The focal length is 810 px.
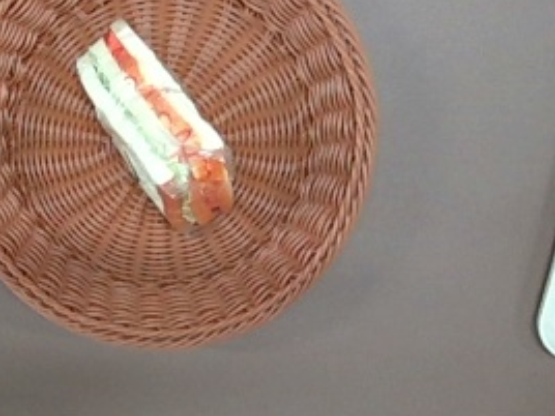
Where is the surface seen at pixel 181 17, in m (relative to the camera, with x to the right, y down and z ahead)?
(-0.069, -0.133, 0.577)

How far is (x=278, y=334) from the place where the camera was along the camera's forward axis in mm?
638

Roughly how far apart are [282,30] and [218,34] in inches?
1.76

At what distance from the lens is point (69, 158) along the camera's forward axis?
58.1 cm

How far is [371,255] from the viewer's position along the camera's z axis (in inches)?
25.11

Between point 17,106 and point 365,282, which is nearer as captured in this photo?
point 17,106

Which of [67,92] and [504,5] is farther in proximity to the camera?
[504,5]

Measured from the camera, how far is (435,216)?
25.18 inches

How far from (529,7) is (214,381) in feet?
1.181

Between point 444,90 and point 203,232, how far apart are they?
0.204 meters

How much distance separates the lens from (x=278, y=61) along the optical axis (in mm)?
591

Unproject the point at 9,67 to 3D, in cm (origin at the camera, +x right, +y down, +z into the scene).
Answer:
(-18.7, -9.9, 55.3)

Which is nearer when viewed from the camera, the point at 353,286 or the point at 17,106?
the point at 17,106

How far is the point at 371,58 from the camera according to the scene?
2.012 feet

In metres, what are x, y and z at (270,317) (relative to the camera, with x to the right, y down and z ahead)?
(-0.006, 0.078, 0.573)

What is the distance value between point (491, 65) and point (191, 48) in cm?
21.9

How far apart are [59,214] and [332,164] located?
201mm

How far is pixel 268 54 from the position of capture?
0.589 metres

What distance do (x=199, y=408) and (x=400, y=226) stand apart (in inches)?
8.40

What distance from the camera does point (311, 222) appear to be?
0.589 meters

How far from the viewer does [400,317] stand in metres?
0.649
